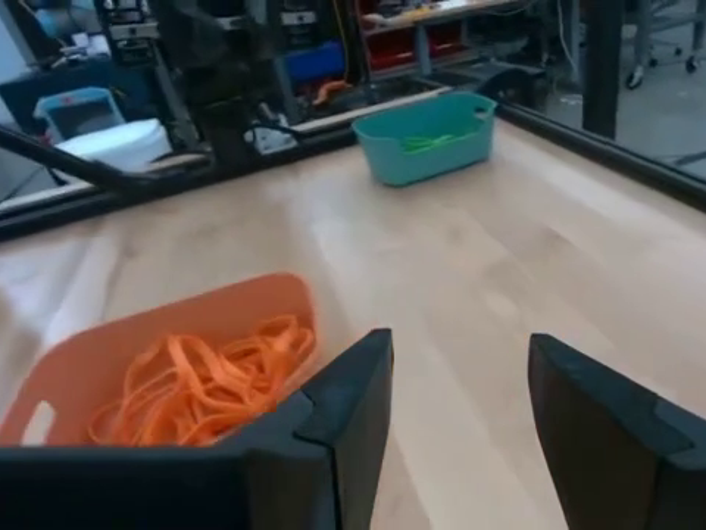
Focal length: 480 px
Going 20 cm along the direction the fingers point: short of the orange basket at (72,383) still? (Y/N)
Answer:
N
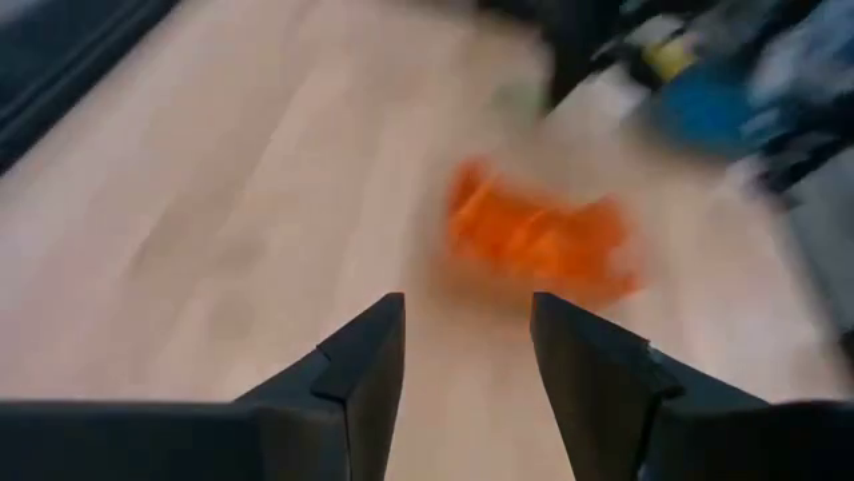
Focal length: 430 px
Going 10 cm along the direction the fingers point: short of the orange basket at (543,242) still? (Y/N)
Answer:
Y
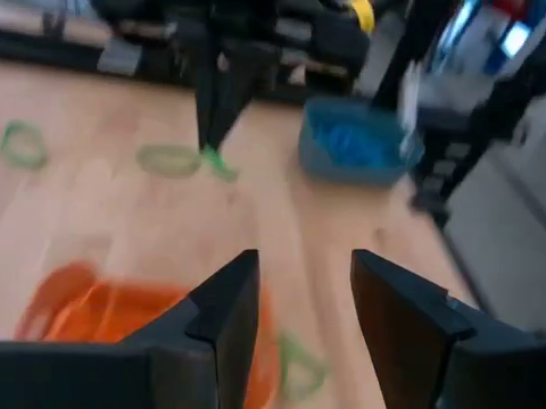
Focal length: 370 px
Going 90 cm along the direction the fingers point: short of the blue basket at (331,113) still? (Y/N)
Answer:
N
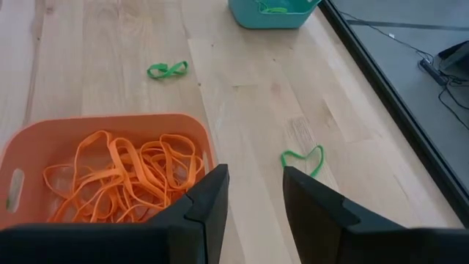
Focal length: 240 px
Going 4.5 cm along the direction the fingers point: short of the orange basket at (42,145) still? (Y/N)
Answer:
Y
